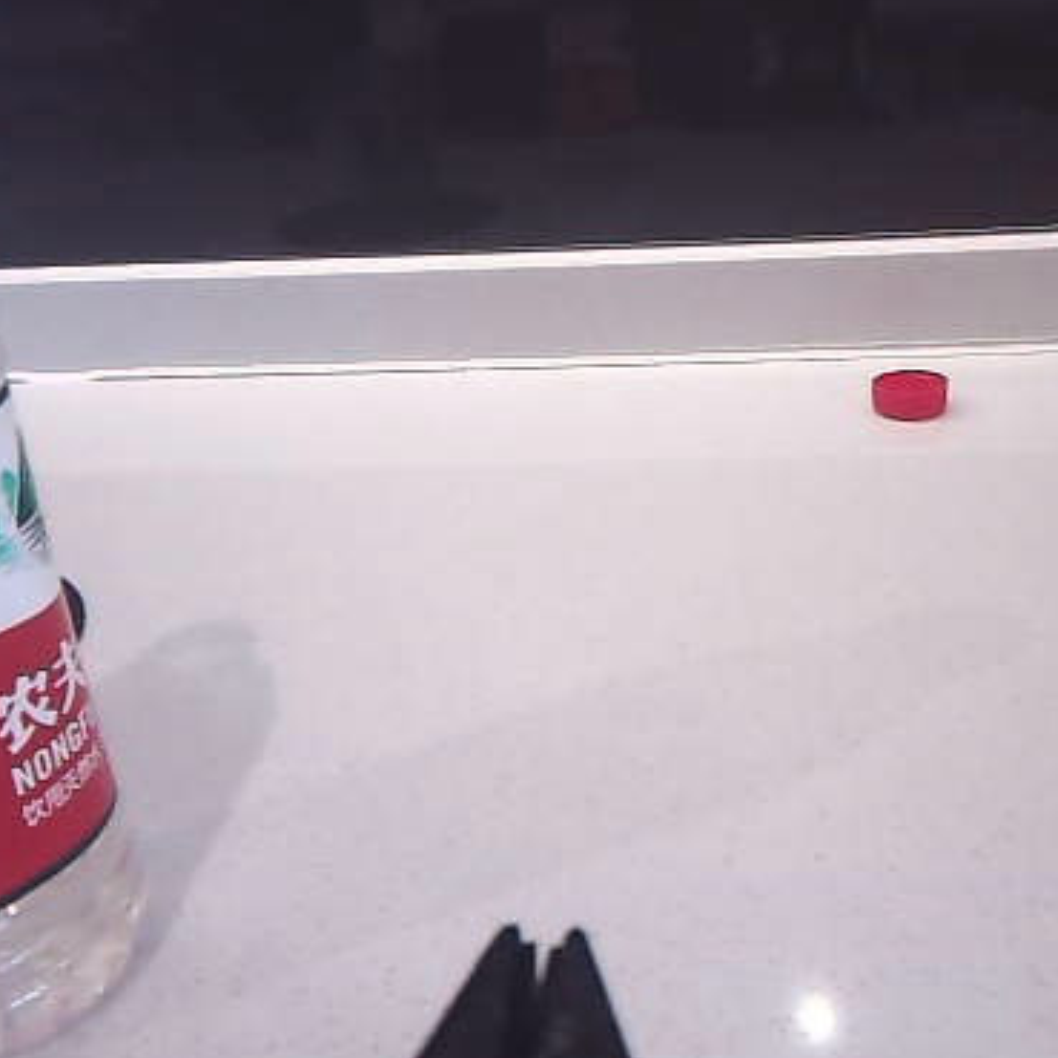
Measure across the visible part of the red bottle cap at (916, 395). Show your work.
Actual size ≈ 3.2 cm
Edges: (873, 395), (947, 395)
Apparent size = 947 - 873 = 74 px
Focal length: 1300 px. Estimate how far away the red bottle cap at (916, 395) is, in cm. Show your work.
Depth = focal length * actual size / apparent size = 1300 * 3.2 / 74 = 56.2 cm
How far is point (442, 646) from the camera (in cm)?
40.5
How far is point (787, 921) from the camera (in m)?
0.29
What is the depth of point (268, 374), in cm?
67.3
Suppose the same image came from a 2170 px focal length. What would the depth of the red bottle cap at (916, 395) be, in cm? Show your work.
Depth = focal length * actual size / apparent size = 2170 * 3.2 / 74 = 93.8 cm
